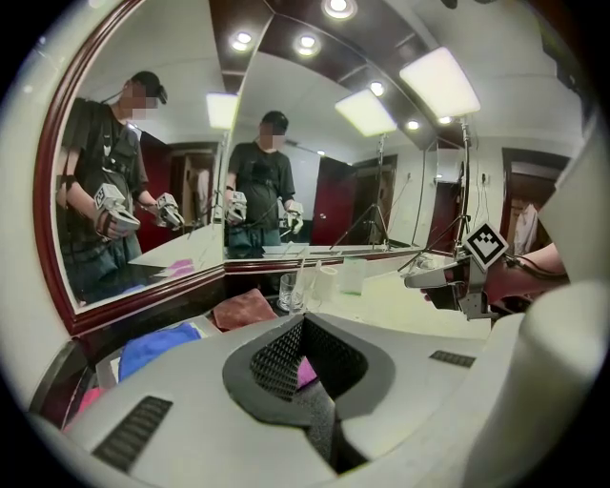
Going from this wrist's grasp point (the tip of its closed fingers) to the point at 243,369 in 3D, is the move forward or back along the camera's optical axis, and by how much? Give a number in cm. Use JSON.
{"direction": "back", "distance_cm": 6.5}

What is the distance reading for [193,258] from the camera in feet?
0.947

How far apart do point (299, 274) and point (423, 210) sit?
1.591m

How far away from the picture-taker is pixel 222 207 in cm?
34.6

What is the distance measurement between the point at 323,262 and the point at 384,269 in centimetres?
45.7

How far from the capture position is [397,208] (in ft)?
4.903

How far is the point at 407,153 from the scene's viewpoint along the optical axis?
132.6cm

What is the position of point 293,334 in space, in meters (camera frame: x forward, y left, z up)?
(0.086, 0.005, -0.062)

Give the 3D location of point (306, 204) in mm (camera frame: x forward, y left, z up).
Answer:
(2178, -81, 581)

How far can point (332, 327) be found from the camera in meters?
0.080

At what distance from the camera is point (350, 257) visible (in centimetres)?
54.8

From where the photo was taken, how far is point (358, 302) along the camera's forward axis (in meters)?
0.480

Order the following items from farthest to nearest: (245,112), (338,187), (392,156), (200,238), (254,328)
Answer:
1. (338,187)
2. (392,156)
3. (245,112)
4. (200,238)
5. (254,328)

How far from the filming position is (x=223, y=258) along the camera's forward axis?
372 mm

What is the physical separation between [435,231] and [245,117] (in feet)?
8.100

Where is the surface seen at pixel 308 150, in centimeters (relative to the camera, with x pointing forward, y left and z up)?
(207.4, -11.5, 147.7)

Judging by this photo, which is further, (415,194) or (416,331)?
(415,194)

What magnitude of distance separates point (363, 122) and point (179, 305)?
4.623ft

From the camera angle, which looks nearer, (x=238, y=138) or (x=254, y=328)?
(x=254, y=328)

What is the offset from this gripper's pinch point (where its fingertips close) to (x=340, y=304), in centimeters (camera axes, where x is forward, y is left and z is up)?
(35.5, -12.9, -16.5)

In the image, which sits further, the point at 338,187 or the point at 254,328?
the point at 338,187

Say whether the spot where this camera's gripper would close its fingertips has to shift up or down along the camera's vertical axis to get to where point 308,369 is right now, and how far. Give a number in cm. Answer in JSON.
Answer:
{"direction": "down", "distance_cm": 17.8}

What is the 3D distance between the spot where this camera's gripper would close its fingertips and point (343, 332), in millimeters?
41

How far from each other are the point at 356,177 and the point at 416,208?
1.137 m

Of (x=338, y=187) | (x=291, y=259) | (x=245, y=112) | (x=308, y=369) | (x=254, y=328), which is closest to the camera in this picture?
(x=254, y=328)

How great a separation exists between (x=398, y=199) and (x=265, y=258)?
1.740 metres

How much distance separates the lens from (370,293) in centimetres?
55.1
